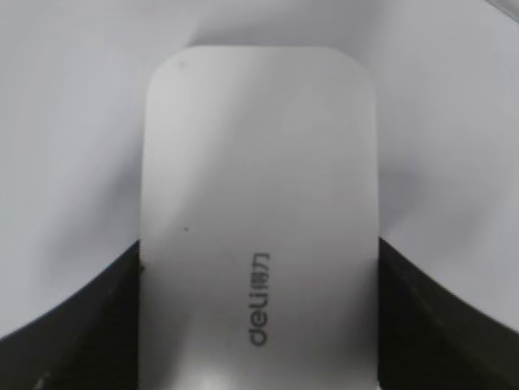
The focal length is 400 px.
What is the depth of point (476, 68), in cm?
15.5
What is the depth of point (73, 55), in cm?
13.7
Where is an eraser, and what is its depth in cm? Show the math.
Pixel: (258, 220)
Endpoints: (141, 217), (378, 218)
Apparent size = √((378 − 141)² + (218 − 217)²) = 237 px
Actual size ≈ 6.1 cm
Distance from the camera = focal length × actual size ÷ apparent size = 400 × 6.1 ÷ 237 = 10.3 cm
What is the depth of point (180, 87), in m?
0.108
